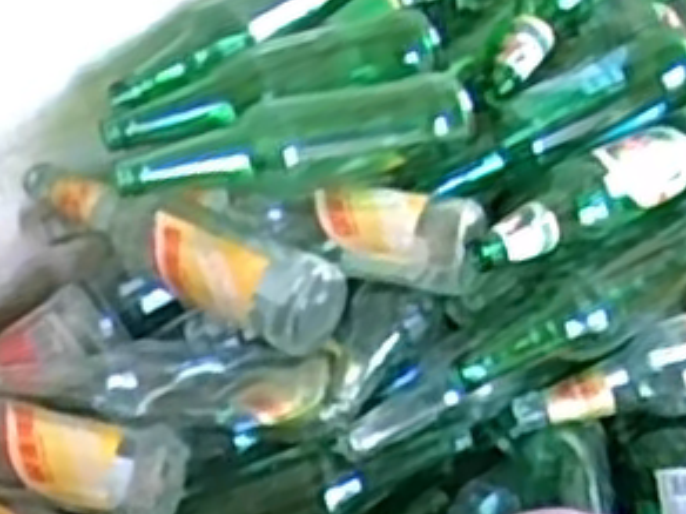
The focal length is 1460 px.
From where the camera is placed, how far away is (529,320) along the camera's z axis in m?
1.026

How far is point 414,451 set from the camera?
41.57 inches

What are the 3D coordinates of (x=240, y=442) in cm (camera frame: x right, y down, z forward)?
(-7.9, 14.3, 111.4)

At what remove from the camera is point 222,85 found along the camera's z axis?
1058mm

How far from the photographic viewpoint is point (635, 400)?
3.514 feet

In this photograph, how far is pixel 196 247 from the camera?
1.017 metres

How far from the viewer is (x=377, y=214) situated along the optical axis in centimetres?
103.2

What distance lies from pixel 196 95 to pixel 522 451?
36.8 centimetres

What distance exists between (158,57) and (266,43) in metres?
0.083

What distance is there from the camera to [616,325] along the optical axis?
105.3cm

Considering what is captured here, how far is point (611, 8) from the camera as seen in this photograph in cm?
121.7

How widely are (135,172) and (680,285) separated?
0.411m

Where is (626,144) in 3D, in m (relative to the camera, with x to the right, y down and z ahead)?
(0.208, -0.082, 1.086)

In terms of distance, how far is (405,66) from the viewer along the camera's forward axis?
110.8cm

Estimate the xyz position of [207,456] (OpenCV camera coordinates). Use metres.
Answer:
(-0.106, 0.157, 1.137)
